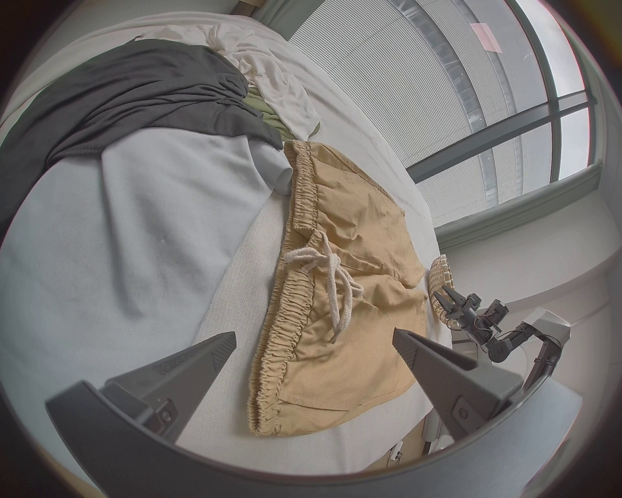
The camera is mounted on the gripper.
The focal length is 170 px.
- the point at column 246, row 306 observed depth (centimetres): 13
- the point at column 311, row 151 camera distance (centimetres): 21
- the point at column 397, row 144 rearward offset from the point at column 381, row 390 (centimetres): 85
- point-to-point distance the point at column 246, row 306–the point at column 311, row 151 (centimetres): 21
